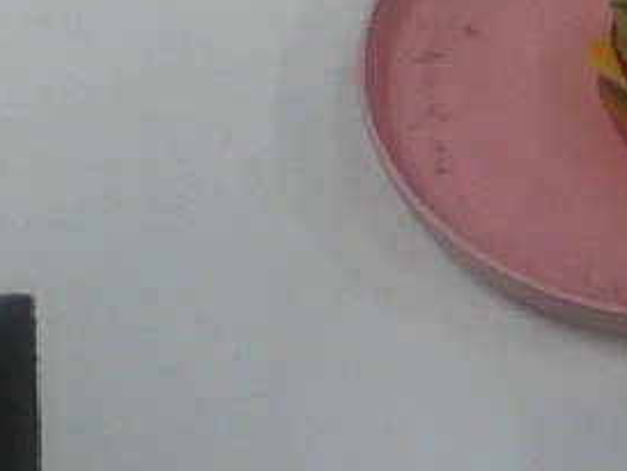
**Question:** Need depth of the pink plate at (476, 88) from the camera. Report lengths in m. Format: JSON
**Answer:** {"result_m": 0.437}

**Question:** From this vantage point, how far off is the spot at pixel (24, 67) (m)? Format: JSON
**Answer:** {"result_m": 0.465}

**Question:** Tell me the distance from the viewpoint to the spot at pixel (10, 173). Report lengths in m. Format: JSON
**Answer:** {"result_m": 0.438}

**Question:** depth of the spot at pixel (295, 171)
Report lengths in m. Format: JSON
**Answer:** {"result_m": 0.427}

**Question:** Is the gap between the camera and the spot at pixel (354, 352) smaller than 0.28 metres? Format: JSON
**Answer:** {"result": false}

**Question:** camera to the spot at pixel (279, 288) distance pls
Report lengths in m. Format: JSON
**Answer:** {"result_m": 0.403}

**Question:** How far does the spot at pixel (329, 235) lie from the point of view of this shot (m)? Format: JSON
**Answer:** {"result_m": 0.412}

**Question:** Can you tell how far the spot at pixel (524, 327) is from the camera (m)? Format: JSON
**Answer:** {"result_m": 0.387}

